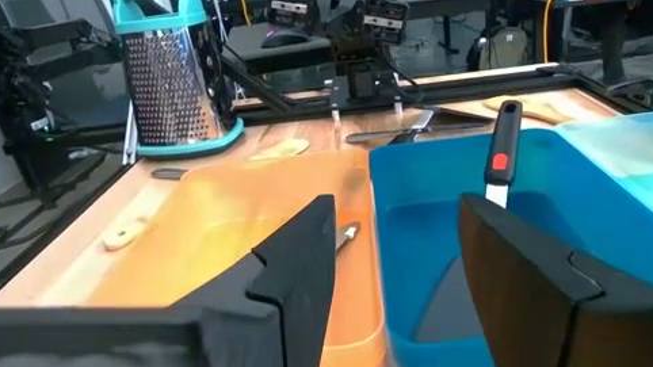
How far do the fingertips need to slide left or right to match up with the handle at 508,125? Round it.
right: 0.13 meters
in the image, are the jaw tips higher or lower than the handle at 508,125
lower
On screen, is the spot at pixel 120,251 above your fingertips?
no
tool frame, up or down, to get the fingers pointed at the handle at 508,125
down
